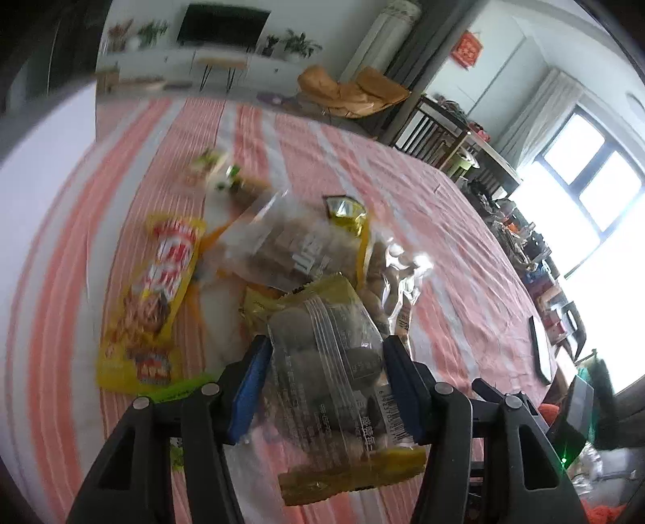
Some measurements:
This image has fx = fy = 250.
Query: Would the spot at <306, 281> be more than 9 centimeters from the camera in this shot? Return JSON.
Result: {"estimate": true}
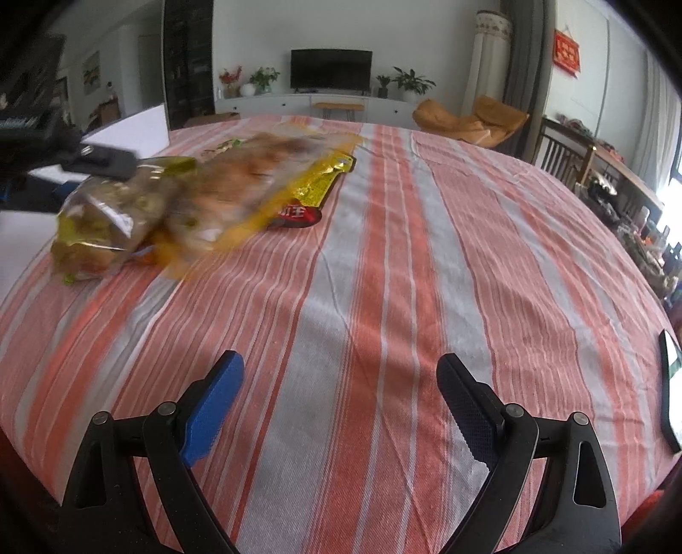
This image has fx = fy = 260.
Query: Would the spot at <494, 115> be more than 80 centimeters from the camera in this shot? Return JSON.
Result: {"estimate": true}
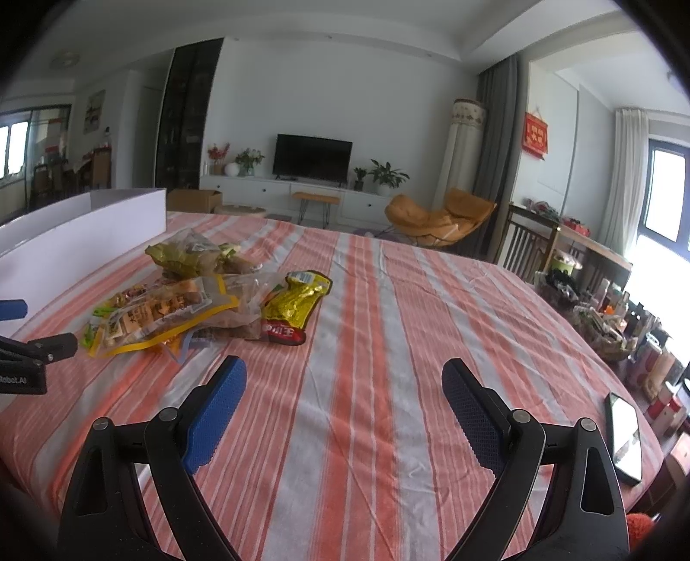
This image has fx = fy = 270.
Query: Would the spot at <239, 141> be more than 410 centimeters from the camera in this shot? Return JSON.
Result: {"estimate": false}
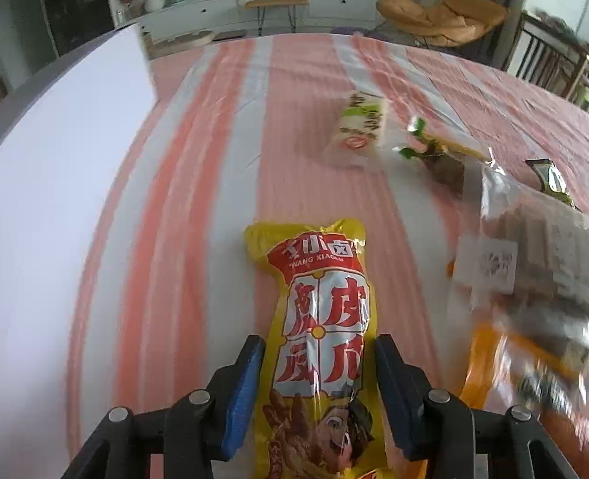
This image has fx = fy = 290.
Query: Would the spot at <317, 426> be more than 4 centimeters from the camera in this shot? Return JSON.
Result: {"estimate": true}
